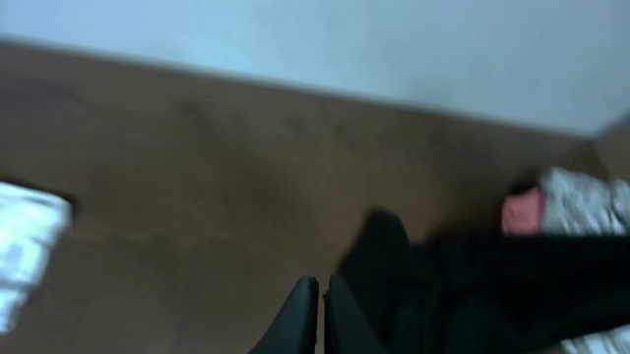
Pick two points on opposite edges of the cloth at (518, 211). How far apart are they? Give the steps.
Real size: about 7.9 cm
Opposite edges: (502, 211), (542, 211)
Size in the image = 542 - 502 = 40 px
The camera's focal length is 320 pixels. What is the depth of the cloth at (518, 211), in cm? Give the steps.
Depth = focal length * real size / size in the image = 320 * 7.9 / 40 = 63.2 cm
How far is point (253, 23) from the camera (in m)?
0.553
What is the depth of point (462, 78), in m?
0.701
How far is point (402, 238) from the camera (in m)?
0.547
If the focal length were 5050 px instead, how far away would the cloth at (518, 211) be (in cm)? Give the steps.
Depth = focal length * real size / size in the image = 5050 * 7.9 / 40 = 997.4 cm
